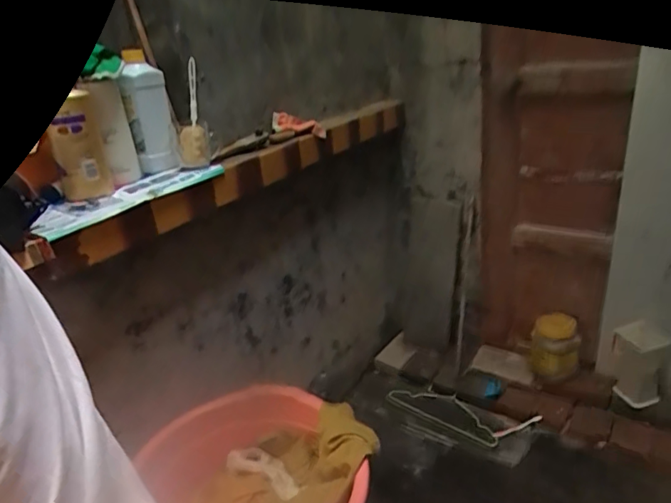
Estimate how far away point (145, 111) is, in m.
1.011
